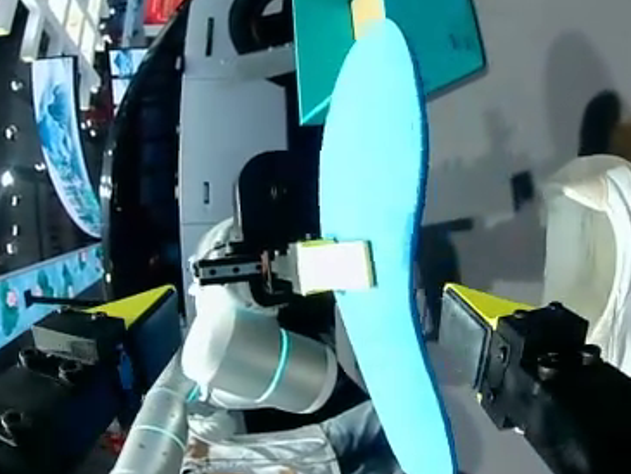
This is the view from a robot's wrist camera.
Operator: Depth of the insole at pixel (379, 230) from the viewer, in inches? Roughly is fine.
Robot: about 6 inches
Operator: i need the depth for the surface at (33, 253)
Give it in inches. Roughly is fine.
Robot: about 220 inches
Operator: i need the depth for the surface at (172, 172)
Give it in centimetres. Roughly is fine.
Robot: about 253 centimetres
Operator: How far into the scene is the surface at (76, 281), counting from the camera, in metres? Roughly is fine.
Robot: about 6.20 metres
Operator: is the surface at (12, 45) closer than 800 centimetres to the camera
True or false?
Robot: true
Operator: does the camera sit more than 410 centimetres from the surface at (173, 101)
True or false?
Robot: false
